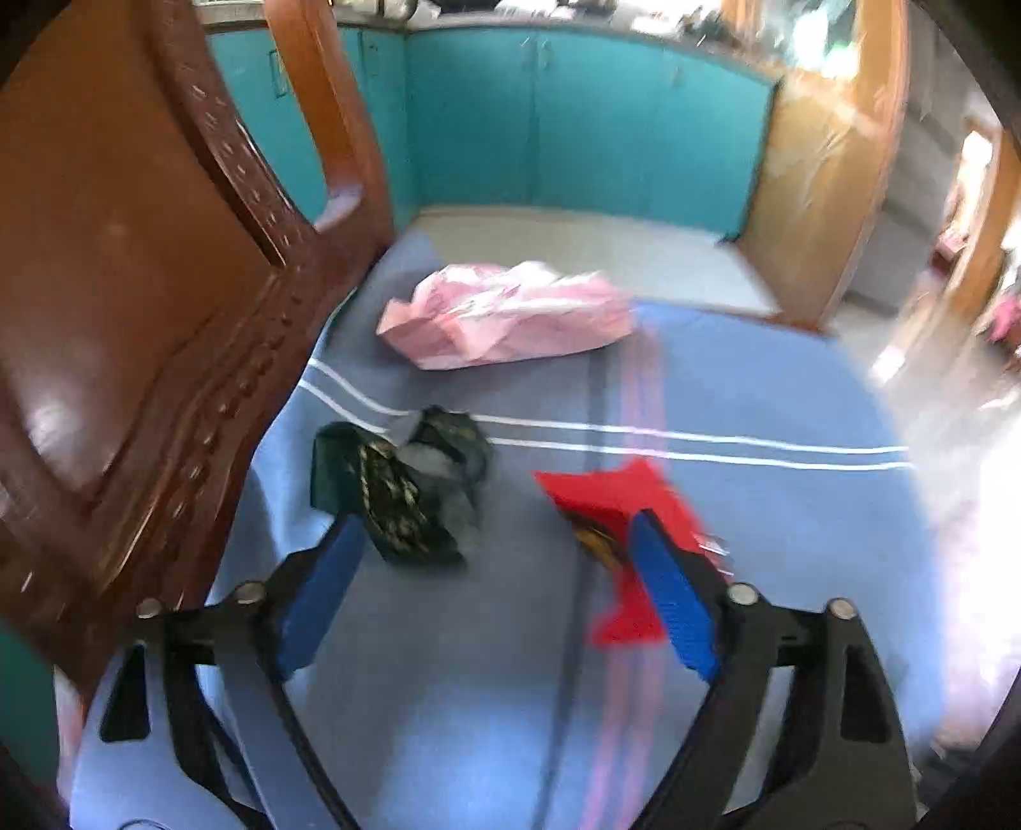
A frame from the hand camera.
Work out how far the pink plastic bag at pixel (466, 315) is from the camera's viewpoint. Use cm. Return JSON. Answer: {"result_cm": 17.0}
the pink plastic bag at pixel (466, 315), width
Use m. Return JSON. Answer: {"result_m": 0.051}
